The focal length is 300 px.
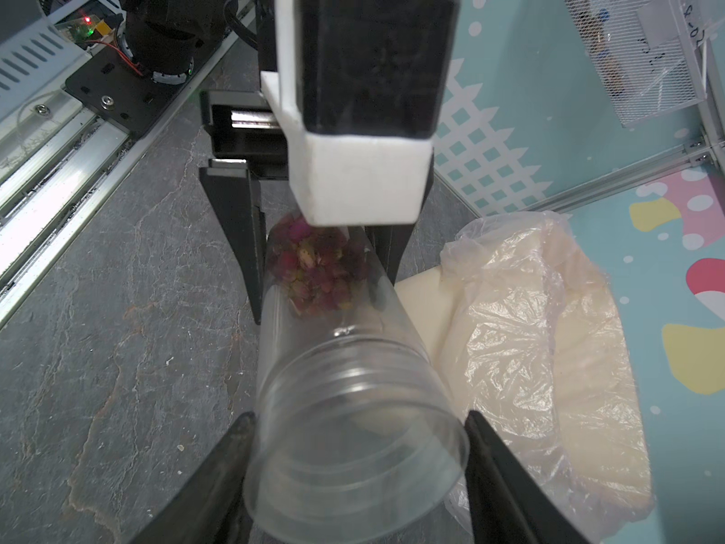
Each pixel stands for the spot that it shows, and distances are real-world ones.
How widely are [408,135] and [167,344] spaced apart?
320mm

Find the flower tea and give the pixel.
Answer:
[314, 267]

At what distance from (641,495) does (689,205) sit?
55.6 centimetres

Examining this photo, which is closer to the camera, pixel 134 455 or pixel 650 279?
pixel 134 455

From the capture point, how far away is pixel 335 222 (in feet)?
0.243

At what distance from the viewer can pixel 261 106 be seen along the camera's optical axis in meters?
0.127

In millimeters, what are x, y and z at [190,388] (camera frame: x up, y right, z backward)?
(-106, -170, -303)

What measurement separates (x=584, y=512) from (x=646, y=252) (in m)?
0.597

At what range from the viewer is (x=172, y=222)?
32.3cm

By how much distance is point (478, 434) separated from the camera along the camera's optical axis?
9.0cm

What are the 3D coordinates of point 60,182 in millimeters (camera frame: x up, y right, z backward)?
(77, -276, -274)

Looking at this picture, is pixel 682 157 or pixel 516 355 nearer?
pixel 516 355

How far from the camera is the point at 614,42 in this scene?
376 millimetres

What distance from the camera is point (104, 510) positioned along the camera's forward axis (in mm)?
248

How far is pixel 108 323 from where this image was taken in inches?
10.77

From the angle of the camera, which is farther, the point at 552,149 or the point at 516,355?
the point at 552,149

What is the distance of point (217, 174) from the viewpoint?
0.407 ft

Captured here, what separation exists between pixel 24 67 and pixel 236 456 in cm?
40.3
